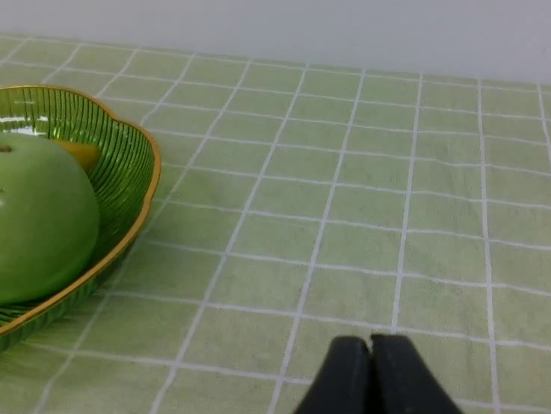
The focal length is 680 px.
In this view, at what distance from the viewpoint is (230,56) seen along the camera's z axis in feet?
1.937

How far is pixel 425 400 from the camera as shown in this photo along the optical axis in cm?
8.9

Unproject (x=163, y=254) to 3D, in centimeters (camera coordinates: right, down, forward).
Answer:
(-6.0, 2.6, 37.8)

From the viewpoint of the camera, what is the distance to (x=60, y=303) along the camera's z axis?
31.5 centimetres

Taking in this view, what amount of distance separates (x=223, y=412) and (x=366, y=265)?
11.6 cm

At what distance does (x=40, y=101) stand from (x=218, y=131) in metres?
0.114

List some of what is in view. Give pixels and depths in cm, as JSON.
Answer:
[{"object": "plate", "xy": [125, 153], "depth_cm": 41.3}]

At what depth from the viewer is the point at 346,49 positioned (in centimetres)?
57.0

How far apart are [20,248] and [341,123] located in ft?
0.821

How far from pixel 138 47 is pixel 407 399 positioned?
1.830 ft

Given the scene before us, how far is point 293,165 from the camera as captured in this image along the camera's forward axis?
447mm

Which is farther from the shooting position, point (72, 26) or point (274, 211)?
point (72, 26)

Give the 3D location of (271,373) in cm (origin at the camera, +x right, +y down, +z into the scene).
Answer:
(-0.2, 7.5, 30.8)

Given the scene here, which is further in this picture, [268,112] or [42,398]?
[268,112]

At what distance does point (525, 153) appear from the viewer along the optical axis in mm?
453

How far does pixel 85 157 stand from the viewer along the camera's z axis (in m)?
0.422

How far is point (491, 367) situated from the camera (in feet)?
0.994
